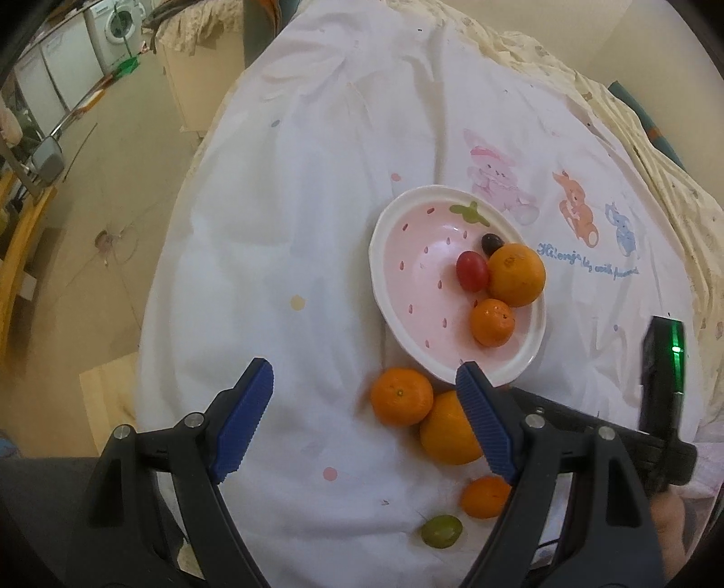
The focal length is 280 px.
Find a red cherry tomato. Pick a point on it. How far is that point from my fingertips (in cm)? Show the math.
Where the fingertips would meet: pixel (363, 363), depth ~ 13.1 cm
Red cherry tomato: pixel (472, 270), depth ~ 24.0 cm
Forward = object depth - fingertip depth = 24.0 - 13.1 = 10.9 cm
Right of the fingertips ~ 9.8 cm
Down from the fingertips ~ -5.3 cm
Total distance = sqrt(forward**2 + right**2 + down**2) = sqrt(10.9**2 + 9.8**2 + (-5.3)**2) = 15.6 cm
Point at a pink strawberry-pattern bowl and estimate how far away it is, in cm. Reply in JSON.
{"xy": [385, 235], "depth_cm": 23.2}
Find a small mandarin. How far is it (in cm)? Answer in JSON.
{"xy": [484, 497], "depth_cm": 15.4}
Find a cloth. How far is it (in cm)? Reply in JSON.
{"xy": [294, 203], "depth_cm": 21.2}
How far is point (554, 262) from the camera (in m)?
0.29
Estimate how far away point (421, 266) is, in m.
0.25
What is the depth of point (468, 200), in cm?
27.1
